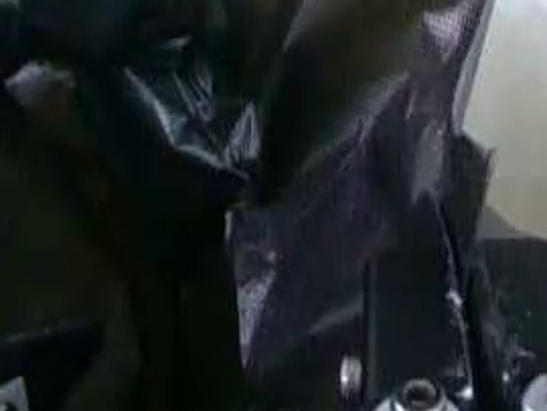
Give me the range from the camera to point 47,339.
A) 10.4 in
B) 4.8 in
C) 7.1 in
C)

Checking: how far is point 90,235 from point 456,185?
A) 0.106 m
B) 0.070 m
A)

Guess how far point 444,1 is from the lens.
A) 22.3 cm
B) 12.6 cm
B)

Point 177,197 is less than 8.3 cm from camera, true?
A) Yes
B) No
B)

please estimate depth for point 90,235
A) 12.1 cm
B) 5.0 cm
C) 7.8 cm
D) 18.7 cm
D)

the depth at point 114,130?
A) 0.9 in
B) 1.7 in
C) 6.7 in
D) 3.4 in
C)

